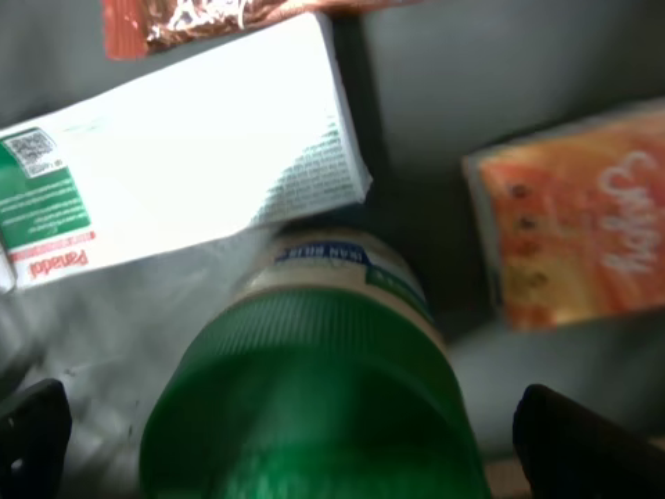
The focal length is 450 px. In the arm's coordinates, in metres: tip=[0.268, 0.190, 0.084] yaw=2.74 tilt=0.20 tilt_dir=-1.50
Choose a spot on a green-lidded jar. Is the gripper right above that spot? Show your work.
Green-lidded jar: at (308, 410)
Spot straight below the gripper: (289, 409)
Offset right in the image ≈ 0.004 m
Offset up in the image ≈ 0.014 m
Image right, in the arm's axes = (cos(yaw), sin(yaw)) = (cos(2.74), sin(2.74)) = (-0.920, 0.391)
Image up, in the arm's axes = (-sin(yaw), cos(yaw)) = (-0.391, -0.920)
Move = offset right × image right + offset up × image up = 0.004 × (-0.920, 0.391) + 0.014 × (-0.391, -0.920) = (-0.009, -0.011) m
Target = tip + move = (0.268, 0.190) + (-0.009, -0.011) = (0.259, 0.179) m
Distance to move = √((-0.009)² + (-0.011)²) = 0.014 m
Lined up (within 0.02 m)? 0.014 < 0.02, so yes
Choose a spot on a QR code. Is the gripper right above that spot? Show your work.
QR code: at (31, 146)
Spot straight below the gripper: (289, 409)
Offset right in the image ≈ -0.082 m
Offset up in the image ≈ 0.050 m
Image right, in the arm's axes = (cos(yaw), sin(yaw)) = (cos(2.74), sin(2.74)) = (-0.920, 0.391)
Image up, in the arm's axes = (-sin(yaw), cos(yaw)) = (-0.391, -0.920)
Move = offset right × image right + offset up × image up = -0.082 × (-0.920, 0.391) + 0.050 × (-0.391, -0.920) = (0.056, -0.078) m
Target = tip + move = (0.268, 0.190) + (0.056, -0.078) = (0.324, 0.112) m
Distance to move = √(0.056² + (-0.078)²) = 0.096 m
Lined up (within 0.02 m)? 0.096 ≥ 0.02, so no
